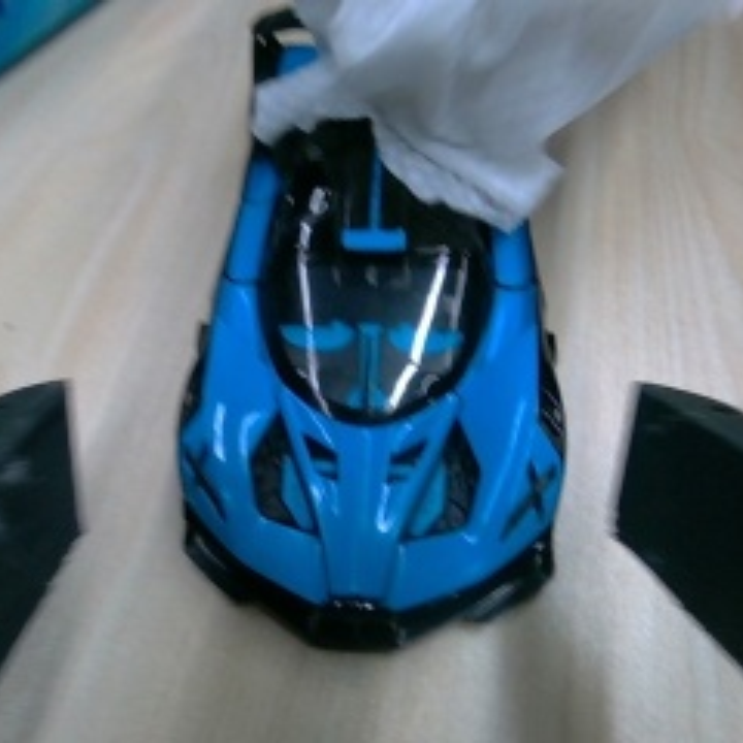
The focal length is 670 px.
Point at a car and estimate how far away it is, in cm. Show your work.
Location: (373, 450)
Opposite edges: (190, 383), (558, 383)
Apparent span = 558 - 190 = 368 px
True span ≈ 6.2 cm
Depth = focal length × true span / apparent span = 670 × 6.2 / 368 = 11.3 cm
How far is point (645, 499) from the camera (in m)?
0.088
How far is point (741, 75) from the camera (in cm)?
19.0
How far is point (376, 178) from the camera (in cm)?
11.9
